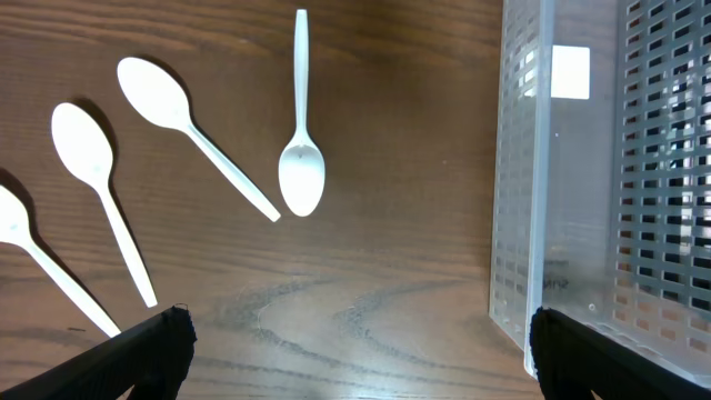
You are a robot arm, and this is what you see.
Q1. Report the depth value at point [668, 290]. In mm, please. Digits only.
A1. 261

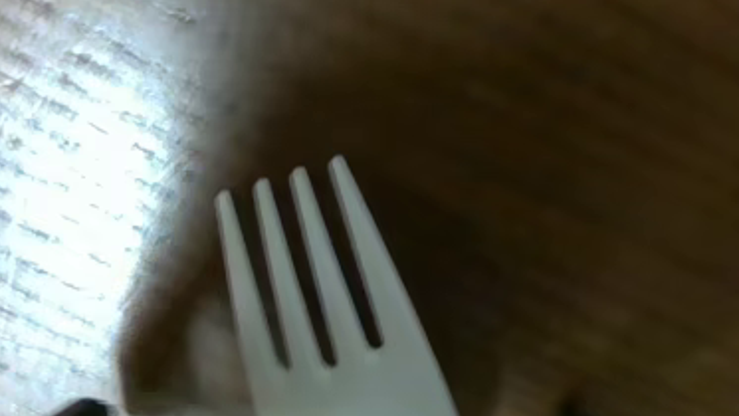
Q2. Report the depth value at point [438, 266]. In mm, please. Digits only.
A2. 88

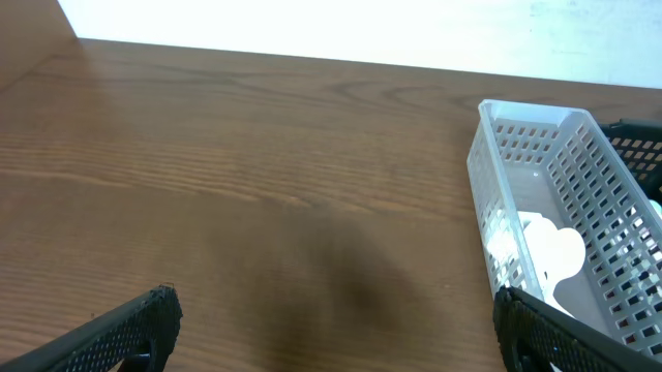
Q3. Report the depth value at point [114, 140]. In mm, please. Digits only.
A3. 458

